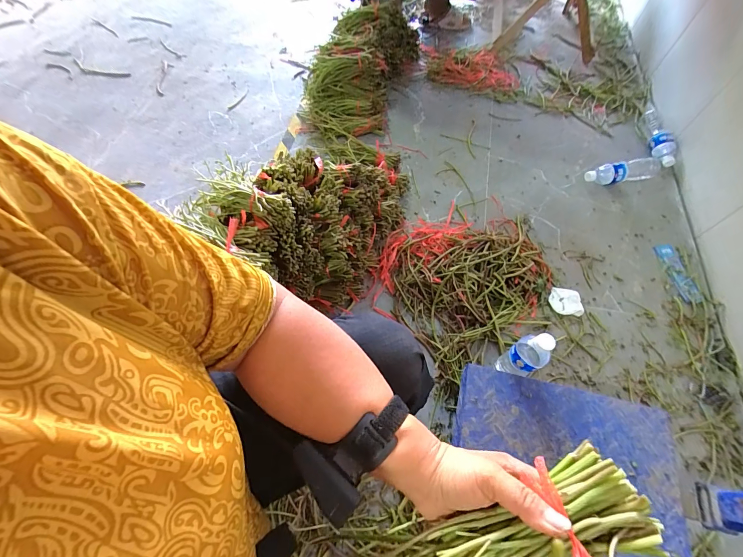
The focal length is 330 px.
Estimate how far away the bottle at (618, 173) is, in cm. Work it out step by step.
Opposite edges: (584, 179), (661, 166)
Real span: about 25.3 cm
Apparent span = sqrt((661 - 584)^2 + (179 - 166)^2) = 78 px
Depth = focal length * real span / apparent span = 330 * 25.3 / 78 = 107.0 cm
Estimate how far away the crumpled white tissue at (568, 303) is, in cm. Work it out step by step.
Opposite edges: (548, 302), (581, 302)
Real span: about 8.8 cm
Apparent span = 581 - 548 = 33 px
Depth = focal length * real span / apparent span = 330 * 8.8 / 33 = 88.0 cm
